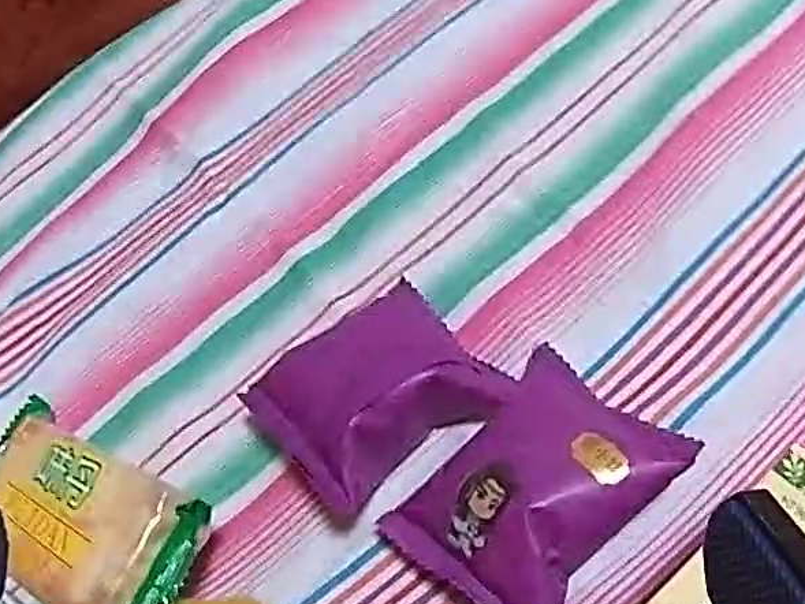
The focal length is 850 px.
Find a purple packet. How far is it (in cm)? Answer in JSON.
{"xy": [558, 470], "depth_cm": 17.9}
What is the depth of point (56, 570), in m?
0.214
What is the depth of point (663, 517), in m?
0.190
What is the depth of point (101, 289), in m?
0.312
